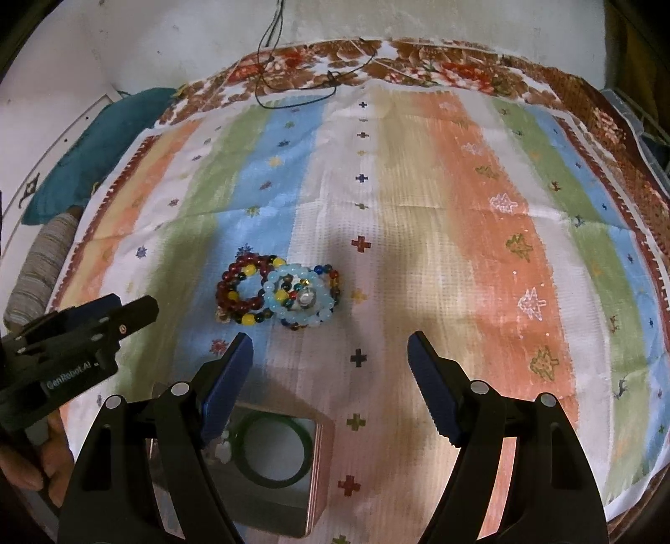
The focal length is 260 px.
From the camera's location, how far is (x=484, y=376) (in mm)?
185

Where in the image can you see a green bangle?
(272, 448)

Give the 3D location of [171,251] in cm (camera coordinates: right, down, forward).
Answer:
(-22.7, -3.1, 30.9)

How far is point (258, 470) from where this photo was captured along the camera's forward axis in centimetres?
16.7

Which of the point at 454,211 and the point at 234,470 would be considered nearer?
the point at 234,470

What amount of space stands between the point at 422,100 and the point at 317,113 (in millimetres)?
223

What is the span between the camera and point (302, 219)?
29.8 cm

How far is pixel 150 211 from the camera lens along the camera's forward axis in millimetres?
373

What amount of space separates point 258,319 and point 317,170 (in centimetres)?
22.1

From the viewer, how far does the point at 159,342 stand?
0.240 metres

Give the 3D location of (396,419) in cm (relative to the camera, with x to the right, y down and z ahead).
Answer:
(5.0, 11.7, 17.9)

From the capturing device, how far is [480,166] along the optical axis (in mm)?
312

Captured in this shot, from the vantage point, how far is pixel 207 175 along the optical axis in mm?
388

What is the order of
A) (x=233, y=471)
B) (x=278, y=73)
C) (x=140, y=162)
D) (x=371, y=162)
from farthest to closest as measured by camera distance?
(x=278, y=73) → (x=140, y=162) → (x=371, y=162) → (x=233, y=471)

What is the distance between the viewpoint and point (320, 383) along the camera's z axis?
20.8 centimetres

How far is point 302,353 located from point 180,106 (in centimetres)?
88.4

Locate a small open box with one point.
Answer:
[320,456]

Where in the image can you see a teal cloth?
(96,142)

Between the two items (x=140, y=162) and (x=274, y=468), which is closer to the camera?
(x=274, y=468)

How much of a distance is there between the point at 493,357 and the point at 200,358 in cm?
28.4

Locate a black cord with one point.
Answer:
(333, 75)
